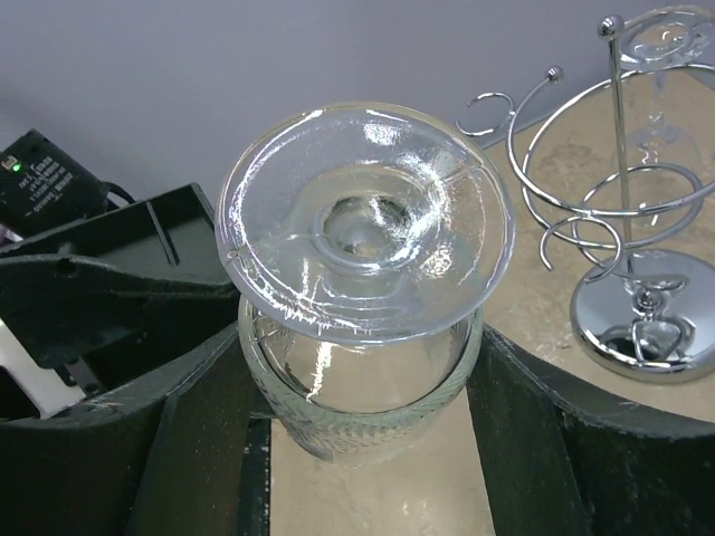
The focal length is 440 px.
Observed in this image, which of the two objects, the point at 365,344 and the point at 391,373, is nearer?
the point at 365,344

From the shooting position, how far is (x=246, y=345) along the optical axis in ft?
0.411

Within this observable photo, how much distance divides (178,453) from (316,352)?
37 mm

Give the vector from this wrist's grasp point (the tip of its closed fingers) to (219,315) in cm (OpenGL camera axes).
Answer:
(-7.6, -0.3, -8.1)

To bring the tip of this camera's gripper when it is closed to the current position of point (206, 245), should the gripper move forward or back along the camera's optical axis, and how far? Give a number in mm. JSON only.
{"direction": "forward", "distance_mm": 36}

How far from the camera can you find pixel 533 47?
66.7 centimetres

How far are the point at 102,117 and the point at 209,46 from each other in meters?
0.203

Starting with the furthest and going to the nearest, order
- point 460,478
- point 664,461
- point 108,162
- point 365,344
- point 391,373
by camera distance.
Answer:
point 108,162, point 460,478, point 391,373, point 365,344, point 664,461

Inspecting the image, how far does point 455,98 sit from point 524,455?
71.0 centimetres

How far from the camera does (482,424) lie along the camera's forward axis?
123mm

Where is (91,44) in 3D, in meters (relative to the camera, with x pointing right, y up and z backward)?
(-0.369, 0.309, -0.581)

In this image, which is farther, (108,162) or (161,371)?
(108,162)

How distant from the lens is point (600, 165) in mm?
586

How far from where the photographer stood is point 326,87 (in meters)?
0.671

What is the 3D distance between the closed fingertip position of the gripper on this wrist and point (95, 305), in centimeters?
13.4

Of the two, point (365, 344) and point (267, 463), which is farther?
point (267, 463)

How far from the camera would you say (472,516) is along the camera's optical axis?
412mm

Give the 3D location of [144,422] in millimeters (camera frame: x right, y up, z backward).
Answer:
(-38, -25, -75)

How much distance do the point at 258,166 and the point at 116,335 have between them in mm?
165

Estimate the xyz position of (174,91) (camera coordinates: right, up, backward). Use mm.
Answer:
(-282, 271, -641)

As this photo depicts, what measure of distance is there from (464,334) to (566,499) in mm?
51

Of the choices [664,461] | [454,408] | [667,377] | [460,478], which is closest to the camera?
[664,461]

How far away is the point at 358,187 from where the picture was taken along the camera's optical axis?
0.092 metres

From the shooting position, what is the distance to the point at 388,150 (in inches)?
3.77

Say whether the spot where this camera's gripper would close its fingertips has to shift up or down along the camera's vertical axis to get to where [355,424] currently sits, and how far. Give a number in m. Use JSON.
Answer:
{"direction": "down", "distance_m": 0.019}

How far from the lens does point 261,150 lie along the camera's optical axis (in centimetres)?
9.4

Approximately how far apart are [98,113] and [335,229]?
725 millimetres
